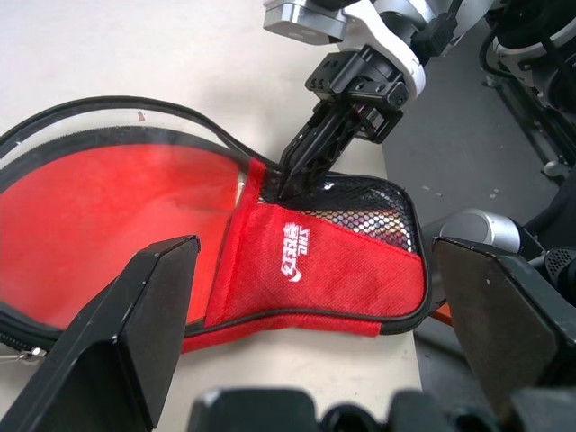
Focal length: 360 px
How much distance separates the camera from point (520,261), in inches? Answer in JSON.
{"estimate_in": 3.0}
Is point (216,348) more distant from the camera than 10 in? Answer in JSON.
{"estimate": false}
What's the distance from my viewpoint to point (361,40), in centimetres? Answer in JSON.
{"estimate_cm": 20.4}
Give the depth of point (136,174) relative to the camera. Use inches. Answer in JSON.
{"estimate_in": 9.6}
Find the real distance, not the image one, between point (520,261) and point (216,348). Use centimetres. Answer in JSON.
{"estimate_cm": 17.4}
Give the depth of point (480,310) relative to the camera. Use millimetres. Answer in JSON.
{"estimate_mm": 81}
